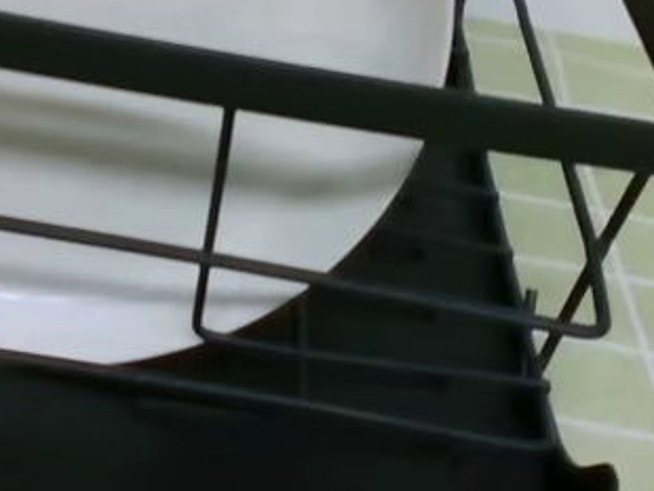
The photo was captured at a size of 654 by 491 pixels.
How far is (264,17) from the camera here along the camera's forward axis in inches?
12.72

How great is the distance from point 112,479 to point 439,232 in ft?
0.49

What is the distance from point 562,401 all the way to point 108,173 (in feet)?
0.51

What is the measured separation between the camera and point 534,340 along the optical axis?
1.273ft

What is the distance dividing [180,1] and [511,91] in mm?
242

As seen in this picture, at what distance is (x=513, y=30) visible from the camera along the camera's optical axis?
22.83 inches

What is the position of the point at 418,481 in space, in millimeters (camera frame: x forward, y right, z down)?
(329, 23, 60)

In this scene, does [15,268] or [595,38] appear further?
[595,38]

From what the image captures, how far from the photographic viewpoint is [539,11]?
1.933ft

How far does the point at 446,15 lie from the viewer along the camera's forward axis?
1.048 feet

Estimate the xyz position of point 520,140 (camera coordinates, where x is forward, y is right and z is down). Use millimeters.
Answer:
(257, 38, -21)

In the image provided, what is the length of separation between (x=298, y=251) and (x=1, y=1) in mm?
97

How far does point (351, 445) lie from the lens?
0.33 m

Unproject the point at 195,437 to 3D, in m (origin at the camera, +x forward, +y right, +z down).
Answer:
(0.322, -0.033, 0.049)

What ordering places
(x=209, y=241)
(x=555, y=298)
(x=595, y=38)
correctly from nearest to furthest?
(x=209, y=241), (x=555, y=298), (x=595, y=38)

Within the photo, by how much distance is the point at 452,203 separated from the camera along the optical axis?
42.4cm

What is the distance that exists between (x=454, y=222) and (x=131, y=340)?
131 millimetres

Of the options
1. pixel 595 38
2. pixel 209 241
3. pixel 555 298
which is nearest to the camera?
pixel 209 241

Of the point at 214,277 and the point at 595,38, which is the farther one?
the point at 595,38

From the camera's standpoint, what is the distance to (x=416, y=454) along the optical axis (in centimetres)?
33.6

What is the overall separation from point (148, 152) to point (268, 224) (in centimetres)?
3.6

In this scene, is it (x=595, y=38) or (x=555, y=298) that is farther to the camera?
(x=595, y=38)

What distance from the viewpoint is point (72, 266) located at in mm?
330
